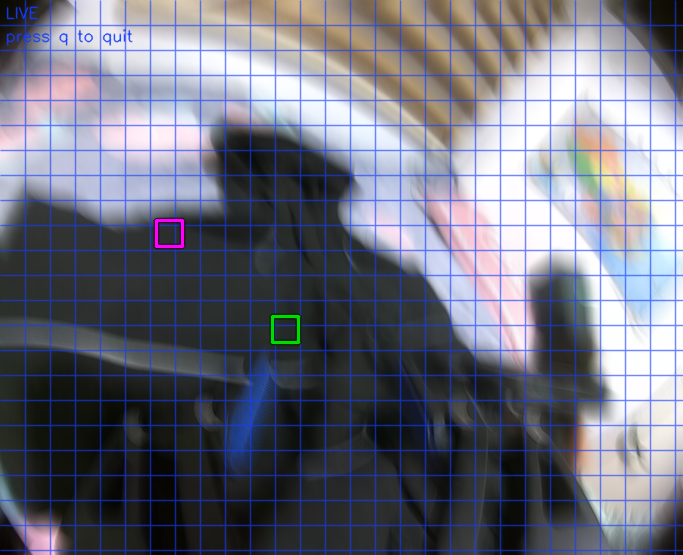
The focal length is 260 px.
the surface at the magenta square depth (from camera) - 23.0 cm
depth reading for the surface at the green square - 24.9 cm
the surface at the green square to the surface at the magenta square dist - 15.9 cm
